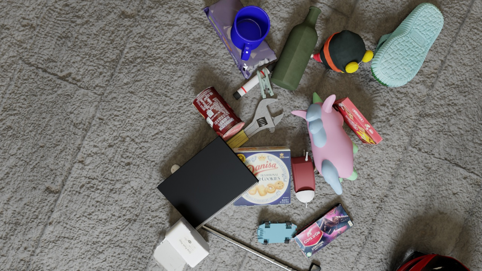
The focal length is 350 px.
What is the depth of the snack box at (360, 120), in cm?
85.5
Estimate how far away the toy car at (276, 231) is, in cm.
88.8
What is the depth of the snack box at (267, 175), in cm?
86.6
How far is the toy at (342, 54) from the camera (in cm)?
84.7
